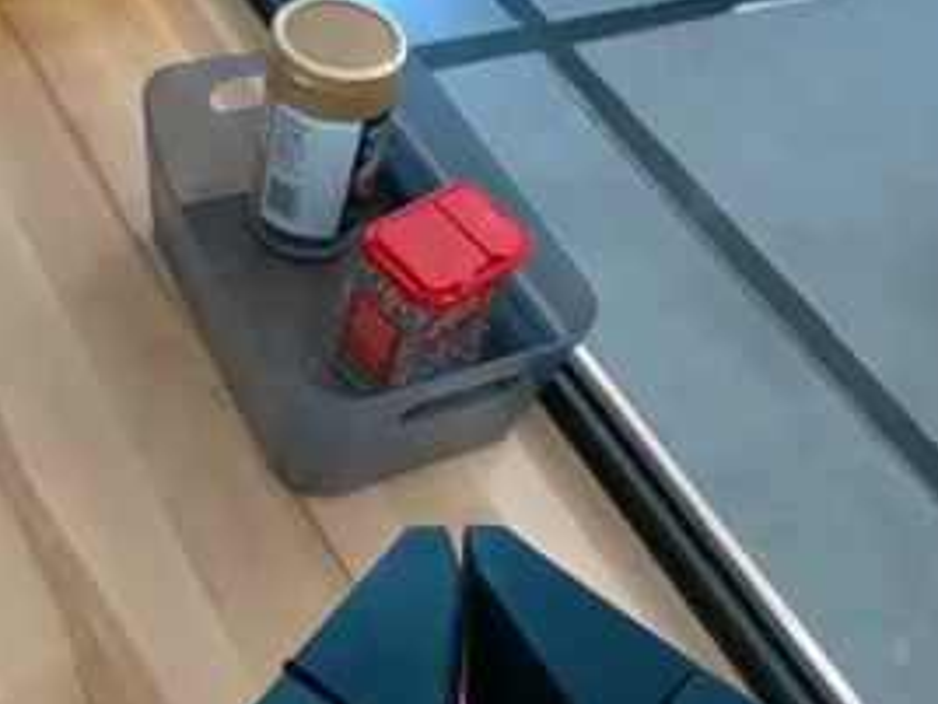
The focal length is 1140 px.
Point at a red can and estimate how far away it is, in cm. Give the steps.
Position in the image: (442, 253)
Opposite edges: (358, 259), (491, 323)
Span in pixels = √((491 − 358)² + (323 − 259)²) = 148 px
True span ≈ 6.2 cm
Distance = focal length × true span ÷ span in pixels = 1140 × 6.2 ÷ 148 = 47.8 cm
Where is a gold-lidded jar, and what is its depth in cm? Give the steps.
Position in the image: (334, 36)
Opposite edges: (271, 121), (382, 136)
Span in pixels = √((382 − 271)² + (136 − 121)²) = 112 px
True span ≈ 4.9 cm
Distance = focal length × true span ÷ span in pixels = 1140 × 4.9 ÷ 112 = 49.9 cm
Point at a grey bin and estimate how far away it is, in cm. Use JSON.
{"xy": [344, 436], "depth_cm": 44.5}
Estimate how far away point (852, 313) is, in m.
1.932
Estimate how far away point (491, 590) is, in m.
0.090
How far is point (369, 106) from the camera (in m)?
0.485
